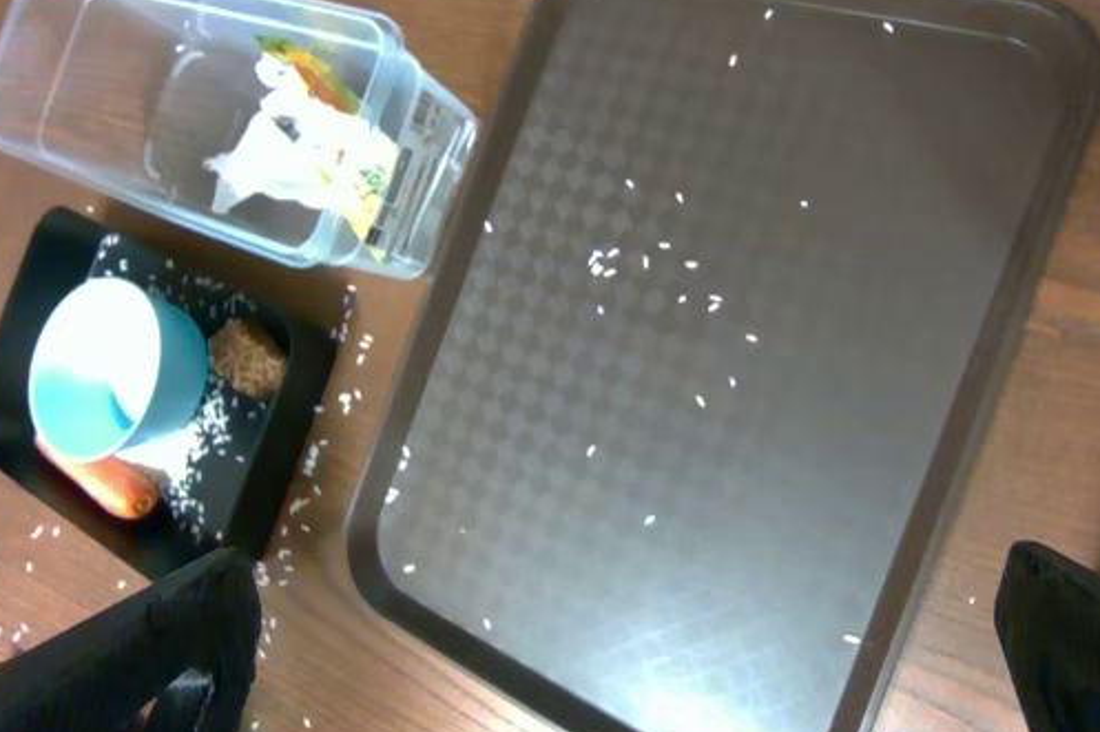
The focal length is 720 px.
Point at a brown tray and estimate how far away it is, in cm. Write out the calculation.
Pixel: (804, 122)
Edges: (446, 236), (981, 430)
Apparent size = sqrt((981 - 446)**2 + (430 - 236)**2) = 569 px
Physical size ~ 30.5 cm
Distance from the camera = focal length * physical size / apparent size = 720 * 30.5 / 569 = 38.6 cm
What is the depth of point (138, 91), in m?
0.546
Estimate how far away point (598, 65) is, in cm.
41.3
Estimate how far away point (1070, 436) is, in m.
0.312
